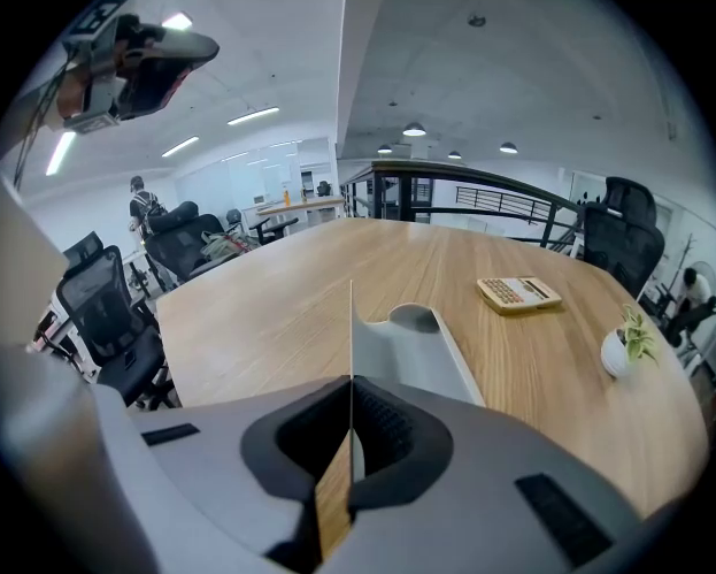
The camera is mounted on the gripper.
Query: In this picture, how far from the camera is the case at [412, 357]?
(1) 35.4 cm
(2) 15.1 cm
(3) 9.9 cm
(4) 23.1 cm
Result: (2)
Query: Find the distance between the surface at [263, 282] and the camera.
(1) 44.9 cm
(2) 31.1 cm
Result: (2)
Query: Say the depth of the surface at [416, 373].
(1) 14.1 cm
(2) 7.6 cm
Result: (1)
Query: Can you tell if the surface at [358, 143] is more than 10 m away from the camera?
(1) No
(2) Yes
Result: (1)
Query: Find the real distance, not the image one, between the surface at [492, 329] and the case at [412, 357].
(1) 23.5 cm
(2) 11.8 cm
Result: (2)
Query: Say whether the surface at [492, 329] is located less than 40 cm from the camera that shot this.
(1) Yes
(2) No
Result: (1)
